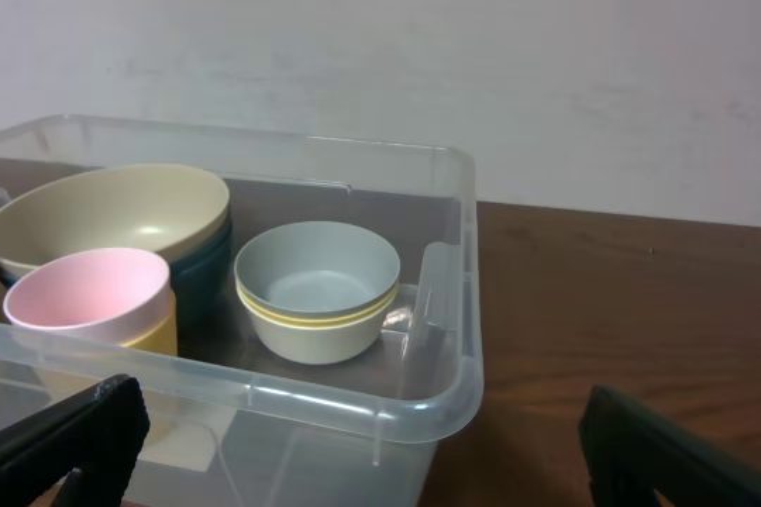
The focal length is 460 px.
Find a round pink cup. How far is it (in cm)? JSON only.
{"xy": [96, 296], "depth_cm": 25.8}
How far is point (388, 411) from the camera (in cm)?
13.8
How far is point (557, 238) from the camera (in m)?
0.517
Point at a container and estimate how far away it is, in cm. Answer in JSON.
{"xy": [293, 434], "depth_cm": 16.2}
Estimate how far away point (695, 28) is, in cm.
45.7
